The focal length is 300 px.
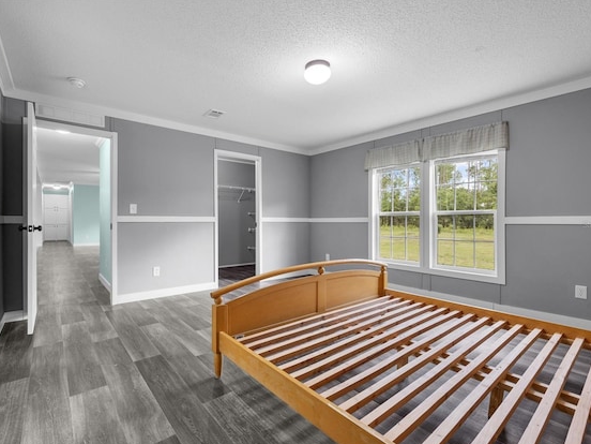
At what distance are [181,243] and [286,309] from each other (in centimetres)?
244

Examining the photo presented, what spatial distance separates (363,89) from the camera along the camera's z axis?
3.08 metres

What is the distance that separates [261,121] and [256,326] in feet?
9.53

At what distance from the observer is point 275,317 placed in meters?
2.04

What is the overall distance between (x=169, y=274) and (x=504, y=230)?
403 cm

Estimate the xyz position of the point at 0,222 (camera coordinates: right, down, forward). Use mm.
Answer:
(-2669, 5, 2547)

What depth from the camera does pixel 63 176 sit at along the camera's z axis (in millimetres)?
8783

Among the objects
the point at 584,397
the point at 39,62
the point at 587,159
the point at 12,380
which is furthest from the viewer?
the point at 587,159

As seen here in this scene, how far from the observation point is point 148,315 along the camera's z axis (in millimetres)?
3048

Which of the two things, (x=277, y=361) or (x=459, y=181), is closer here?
(x=277, y=361)

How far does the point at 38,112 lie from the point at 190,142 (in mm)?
1650

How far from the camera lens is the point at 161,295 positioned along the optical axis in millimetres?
3759

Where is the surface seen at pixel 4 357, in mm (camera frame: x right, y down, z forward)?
(-2107, 982, 2035)

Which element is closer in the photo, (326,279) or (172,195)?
(326,279)

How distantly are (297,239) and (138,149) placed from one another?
301 centimetres

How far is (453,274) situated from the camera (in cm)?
378

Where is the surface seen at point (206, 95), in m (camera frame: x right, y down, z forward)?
(-0.96, -1.34, 3.14)

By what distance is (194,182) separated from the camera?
411 cm

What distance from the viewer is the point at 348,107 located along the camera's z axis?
3563 millimetres

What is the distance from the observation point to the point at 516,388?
1.28 metres

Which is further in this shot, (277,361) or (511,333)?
(511,333)

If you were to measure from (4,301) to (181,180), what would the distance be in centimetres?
223

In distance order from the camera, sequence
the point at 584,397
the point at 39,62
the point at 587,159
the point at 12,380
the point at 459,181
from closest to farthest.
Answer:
the point at 584,397 < the point at 12,380 < the point at 39,62 < the point at 587,159 < the point at 459,181
